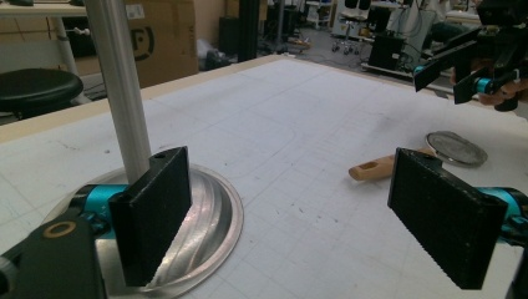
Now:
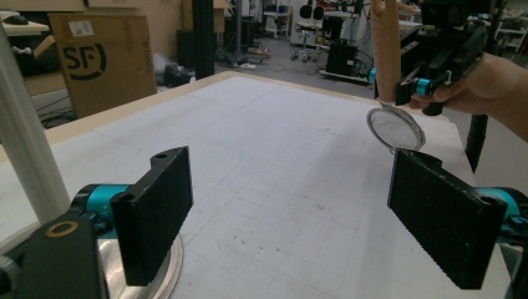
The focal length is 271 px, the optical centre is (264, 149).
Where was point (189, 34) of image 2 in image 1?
[233, 20]
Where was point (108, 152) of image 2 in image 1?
[168, 119]
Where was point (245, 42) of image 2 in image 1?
[286, 32]
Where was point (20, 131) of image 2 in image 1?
[122, 71]
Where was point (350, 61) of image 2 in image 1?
[396, 55]
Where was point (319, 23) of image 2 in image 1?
[365, 13]
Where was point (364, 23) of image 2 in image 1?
[415, 13]
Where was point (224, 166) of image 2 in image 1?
[278, 139]
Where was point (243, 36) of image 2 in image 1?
[284, 25]
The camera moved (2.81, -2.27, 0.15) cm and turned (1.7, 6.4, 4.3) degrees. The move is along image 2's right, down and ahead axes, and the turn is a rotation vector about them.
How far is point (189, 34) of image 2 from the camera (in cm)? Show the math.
Same point in image 1: (233, 20)
Lens distortion: small
Without the rotation = (233, 20) rotated by (-1.7, -6.4, -4.3) degrees = (193, 31)
Parallax in x = 193 - 189 = 4 px, too small to triangulate
Depth by eye ≈ 293.1 cm
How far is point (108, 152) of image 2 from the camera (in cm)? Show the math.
Same point in image 1: (168, 119)
Lens distortion: small
Without the rotation = (168, 119) rotated by (-1.7, -6.4, -4.3) degrees = (131, 135)
Parallax in x = 131 - 108 = 23 px
Pixels from centre = 131 - 264 = -133 px
Depth = (focal length × move right - pixels from centre × move ahead) / parallax = (271 × 2.81 - (-133) × 0.15) / 23 = (761.51 - (-19.95)) / 23 = 781.46 / 23 = 34.0 cm
